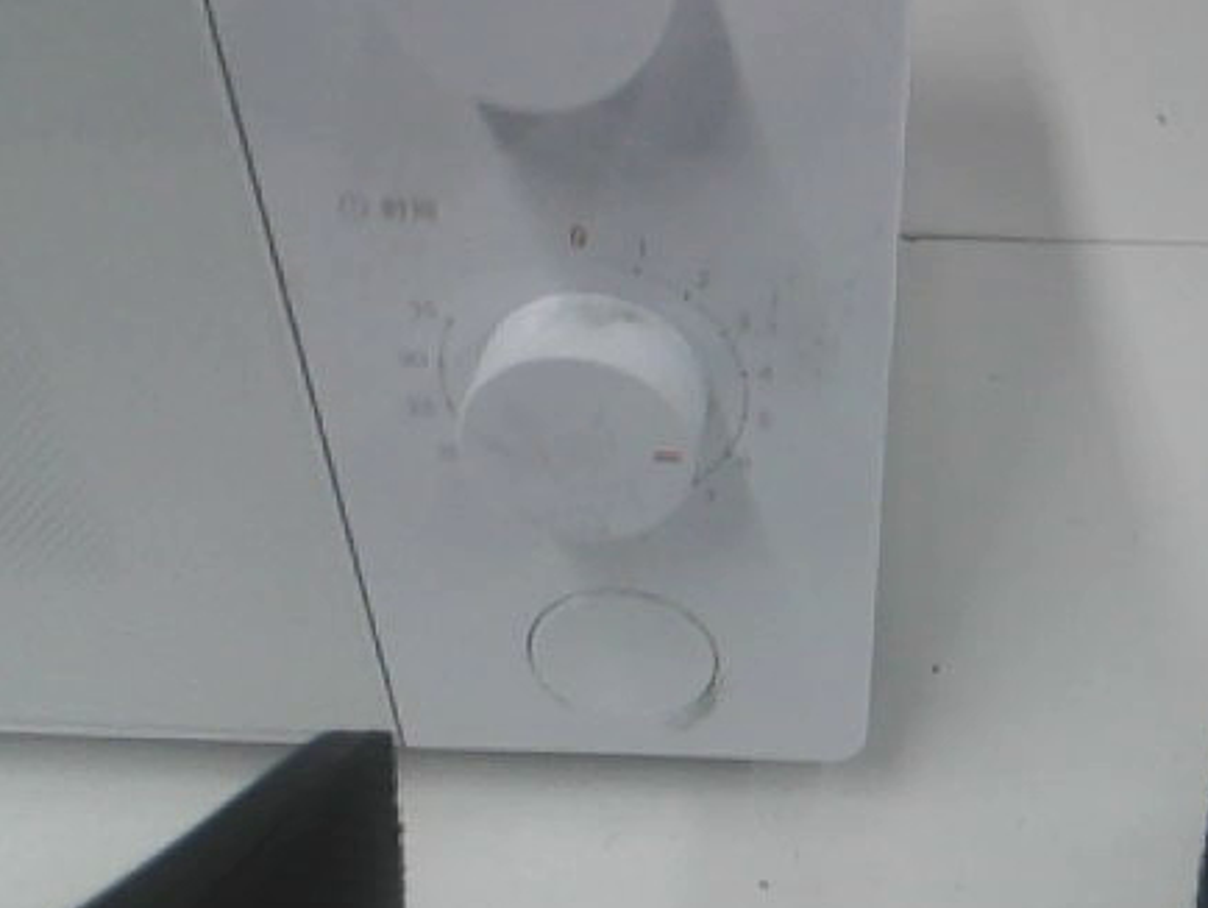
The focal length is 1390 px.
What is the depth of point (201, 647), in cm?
26.7
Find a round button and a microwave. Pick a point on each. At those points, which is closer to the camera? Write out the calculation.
Round button: pixel (622, 655), depth ≈ 26.1 cm
Microwave: pixel (404, 224), depth ≈ 20.6 cm
Compare the depths: 20.6 < 26.1
Closer: microwave
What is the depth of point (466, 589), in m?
0.252
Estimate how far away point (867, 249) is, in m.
0.204
